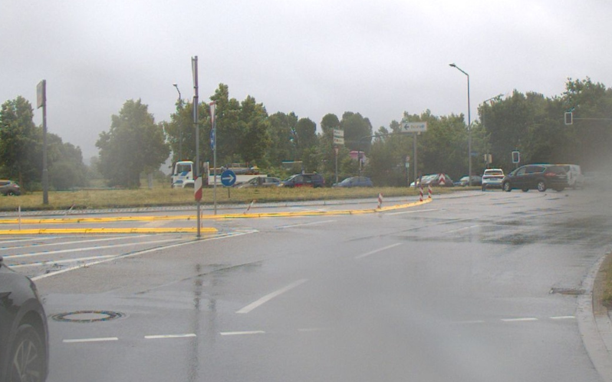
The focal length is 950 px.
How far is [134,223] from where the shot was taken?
2535 centimetres

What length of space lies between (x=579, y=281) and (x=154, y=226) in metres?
13.6

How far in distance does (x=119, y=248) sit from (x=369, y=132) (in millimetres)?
28305

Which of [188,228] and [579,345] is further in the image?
[188,228]

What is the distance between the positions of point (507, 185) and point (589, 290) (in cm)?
4908

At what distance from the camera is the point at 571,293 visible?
11.8 m

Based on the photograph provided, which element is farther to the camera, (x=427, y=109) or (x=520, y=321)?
(x=427, y=109)

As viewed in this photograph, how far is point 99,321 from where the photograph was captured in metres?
9.75

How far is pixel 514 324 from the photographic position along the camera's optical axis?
30.8 feet

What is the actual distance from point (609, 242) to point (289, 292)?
5.73 meters

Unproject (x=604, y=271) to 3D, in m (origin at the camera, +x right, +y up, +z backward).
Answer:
(4.06, -1.04, -12.77)

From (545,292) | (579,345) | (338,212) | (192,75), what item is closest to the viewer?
(579,345)

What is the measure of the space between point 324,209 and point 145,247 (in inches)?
521

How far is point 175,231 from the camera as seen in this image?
71.2 ft

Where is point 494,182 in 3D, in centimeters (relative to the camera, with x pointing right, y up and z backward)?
(1363, 58, -6799)

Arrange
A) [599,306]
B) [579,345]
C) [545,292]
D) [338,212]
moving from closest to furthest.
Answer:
[579,345] < [599,306] < [545,292] < [338,212]

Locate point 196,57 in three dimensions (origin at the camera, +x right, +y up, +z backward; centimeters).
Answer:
(-237, 274, -2063)

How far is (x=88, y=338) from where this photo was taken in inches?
340

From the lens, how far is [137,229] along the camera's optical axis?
21782 millimetres

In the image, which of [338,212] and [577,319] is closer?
[577,319]

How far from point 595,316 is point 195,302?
477 inches

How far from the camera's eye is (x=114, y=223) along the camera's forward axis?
25.2m

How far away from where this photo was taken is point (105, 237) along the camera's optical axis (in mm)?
20794
